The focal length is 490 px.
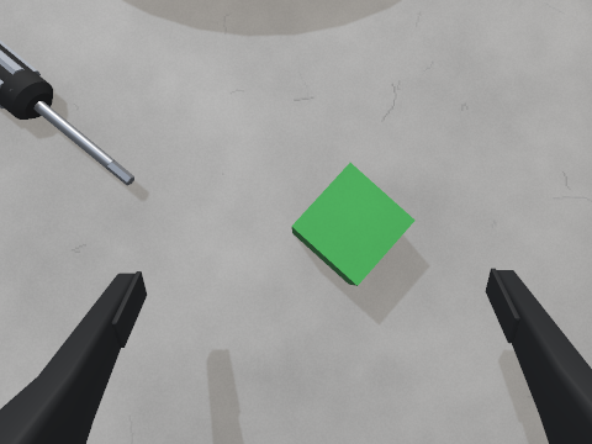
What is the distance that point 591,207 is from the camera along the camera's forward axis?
0.199m

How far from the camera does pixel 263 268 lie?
0.648 ft

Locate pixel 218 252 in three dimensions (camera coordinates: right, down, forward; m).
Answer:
(-0.031, 0.012, 0.198)

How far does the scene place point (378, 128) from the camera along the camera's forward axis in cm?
20.3

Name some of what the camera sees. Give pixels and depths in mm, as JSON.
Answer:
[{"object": "cube", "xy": [352, 225], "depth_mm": 168}, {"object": "screwdriver", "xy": [4, 75], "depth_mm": 187}]

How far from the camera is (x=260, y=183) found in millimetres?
201

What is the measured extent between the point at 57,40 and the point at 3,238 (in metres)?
0.084

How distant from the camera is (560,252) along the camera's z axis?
0.197m

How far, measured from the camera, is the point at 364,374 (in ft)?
0.632

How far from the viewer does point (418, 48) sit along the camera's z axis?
0.679ft

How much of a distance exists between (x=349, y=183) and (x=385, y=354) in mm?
72

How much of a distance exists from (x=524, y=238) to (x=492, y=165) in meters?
0.033

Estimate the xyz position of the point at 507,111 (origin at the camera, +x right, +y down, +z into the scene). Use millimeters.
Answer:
(91, -47, 204)

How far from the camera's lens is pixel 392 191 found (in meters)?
0.200

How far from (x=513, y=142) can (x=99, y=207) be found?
0.173 m
